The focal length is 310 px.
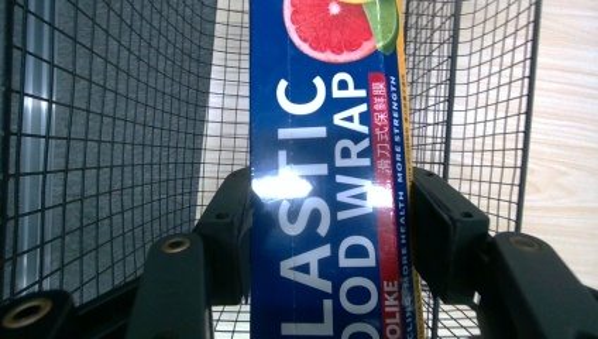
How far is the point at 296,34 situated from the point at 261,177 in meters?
0.044

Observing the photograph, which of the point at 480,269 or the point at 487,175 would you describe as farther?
the point at 487,175

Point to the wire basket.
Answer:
[113,141]

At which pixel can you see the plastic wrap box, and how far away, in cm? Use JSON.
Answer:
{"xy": [327, 175], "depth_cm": 8.6}

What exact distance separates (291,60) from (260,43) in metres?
0.011

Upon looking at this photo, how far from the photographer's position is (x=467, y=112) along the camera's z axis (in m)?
0.331

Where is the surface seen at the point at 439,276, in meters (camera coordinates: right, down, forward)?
(0.035, 0.027, 0.077)

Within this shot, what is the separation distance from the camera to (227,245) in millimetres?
73

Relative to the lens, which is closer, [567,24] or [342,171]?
[342,171]

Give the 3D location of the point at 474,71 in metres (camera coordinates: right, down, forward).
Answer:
(0.190, -0.107, 0.330)

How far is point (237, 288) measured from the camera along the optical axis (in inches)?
2.97

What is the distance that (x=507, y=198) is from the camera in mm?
338

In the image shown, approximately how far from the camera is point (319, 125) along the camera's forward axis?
88 millimetres

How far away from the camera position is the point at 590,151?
339mm

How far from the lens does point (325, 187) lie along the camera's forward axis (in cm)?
8.6

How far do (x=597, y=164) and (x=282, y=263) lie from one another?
1.393 ft

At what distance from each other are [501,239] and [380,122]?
4.1 centimetres

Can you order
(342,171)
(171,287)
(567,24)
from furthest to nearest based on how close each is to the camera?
(567,24)
(342,171)
(171,287)

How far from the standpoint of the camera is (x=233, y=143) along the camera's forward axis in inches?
12.78
